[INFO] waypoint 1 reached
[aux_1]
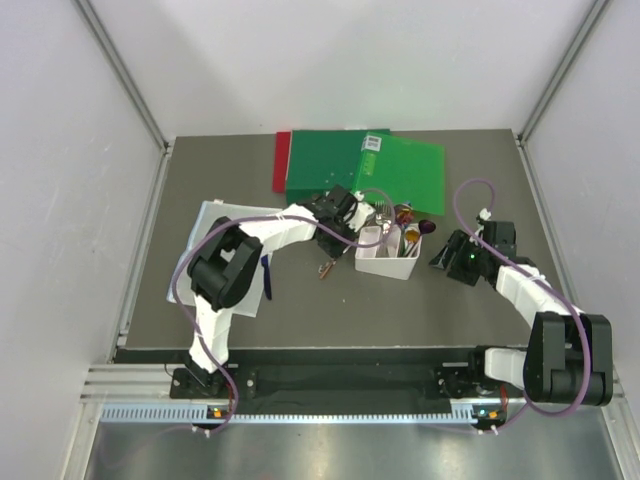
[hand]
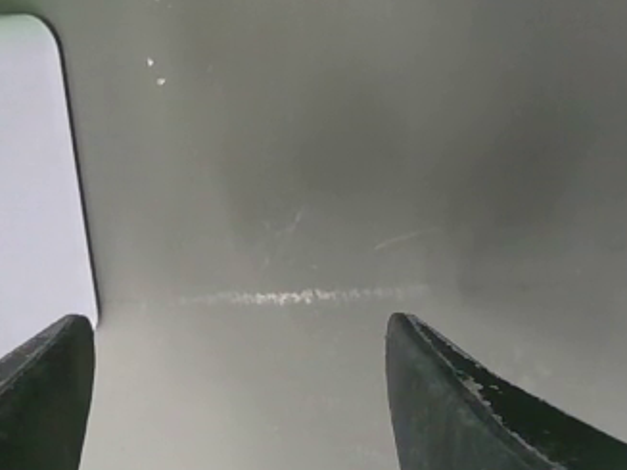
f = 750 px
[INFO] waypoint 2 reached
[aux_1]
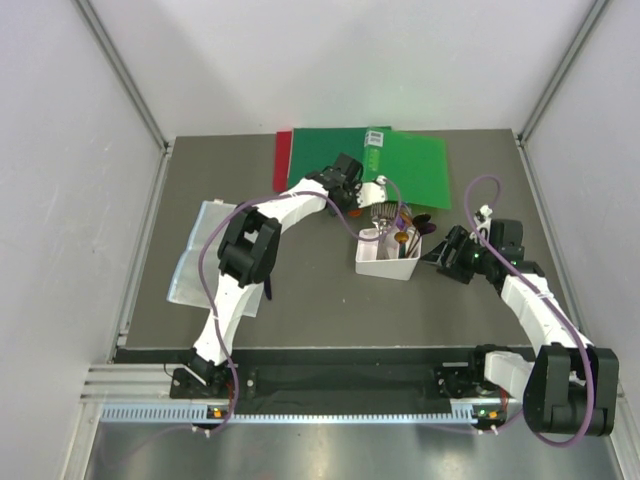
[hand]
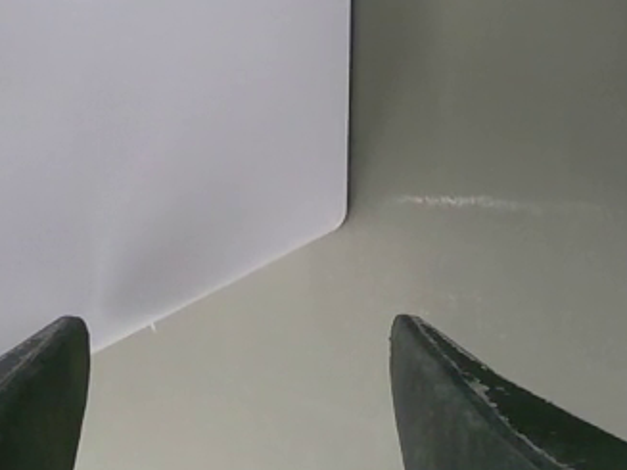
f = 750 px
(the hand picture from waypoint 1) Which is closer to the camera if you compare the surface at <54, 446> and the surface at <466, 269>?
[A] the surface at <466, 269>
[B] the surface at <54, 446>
B
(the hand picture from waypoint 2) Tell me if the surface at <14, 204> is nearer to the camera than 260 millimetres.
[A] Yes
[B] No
A
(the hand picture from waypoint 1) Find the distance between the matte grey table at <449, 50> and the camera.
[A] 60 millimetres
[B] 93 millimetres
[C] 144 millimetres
C
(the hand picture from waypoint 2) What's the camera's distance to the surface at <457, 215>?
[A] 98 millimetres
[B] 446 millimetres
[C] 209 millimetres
C
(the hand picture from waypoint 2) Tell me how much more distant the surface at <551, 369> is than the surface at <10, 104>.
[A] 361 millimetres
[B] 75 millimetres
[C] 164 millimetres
B
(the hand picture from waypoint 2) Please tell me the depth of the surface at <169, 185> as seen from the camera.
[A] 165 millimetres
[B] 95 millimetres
A
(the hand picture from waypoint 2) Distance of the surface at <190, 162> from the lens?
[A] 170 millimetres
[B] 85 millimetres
A
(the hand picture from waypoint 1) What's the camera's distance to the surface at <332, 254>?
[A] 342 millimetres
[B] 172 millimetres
B
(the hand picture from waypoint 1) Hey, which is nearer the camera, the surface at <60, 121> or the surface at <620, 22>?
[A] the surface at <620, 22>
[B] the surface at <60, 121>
A
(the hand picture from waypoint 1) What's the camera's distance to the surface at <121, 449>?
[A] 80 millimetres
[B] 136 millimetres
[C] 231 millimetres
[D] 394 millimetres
C
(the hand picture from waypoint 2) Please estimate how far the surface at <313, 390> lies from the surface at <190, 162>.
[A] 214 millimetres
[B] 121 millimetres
B
